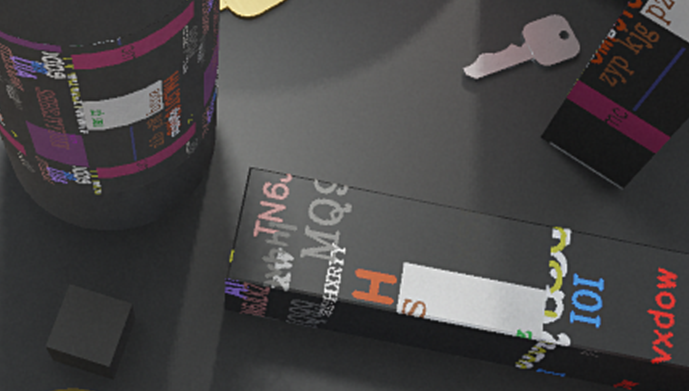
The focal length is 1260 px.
Query: Which lies at the greater depth: the key near (534, 49) or the point at (606, 53)?
Result: The key near (534, 49).
Query: Which is further into the scene, the point at (167, 29) or the point at (42, 206)?
Result: The point at (42, 206).
Query: Depth reading at the point at (212, 282)?
Result: Approx. 44.5 cm.
Query: For this image, determine the depth of the point at (508, 285).
Result: Approx. 41.2 cm.
Query: In this picture, how far from the camera is the point at (468, 356)?
Result: Approx. 44.4 cm.
